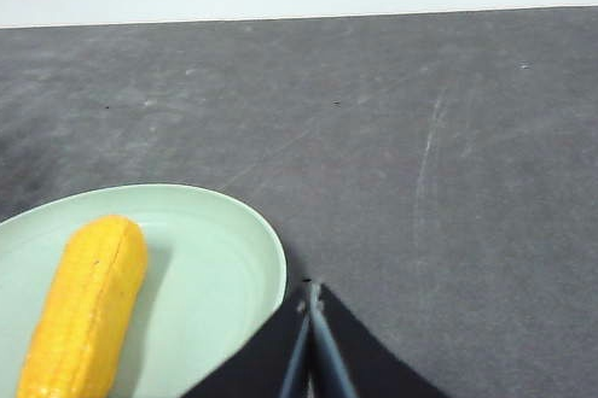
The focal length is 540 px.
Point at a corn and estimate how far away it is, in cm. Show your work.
Location: (75, 349)
Endpoints: (44, 305), (124, 329)
Size in the image = √((124 − 44)² + (329 − 305)²) = 84 px
True size ≈ 3.8 cm
Distance = focal length × true size ÷ size in the image = 540 × 3.8 ÷ 84 = 24.4 cm
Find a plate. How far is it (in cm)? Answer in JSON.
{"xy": [214, 282], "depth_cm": 31.1}
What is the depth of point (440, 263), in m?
0.319
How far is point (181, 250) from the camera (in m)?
0.336
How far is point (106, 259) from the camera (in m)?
0.279
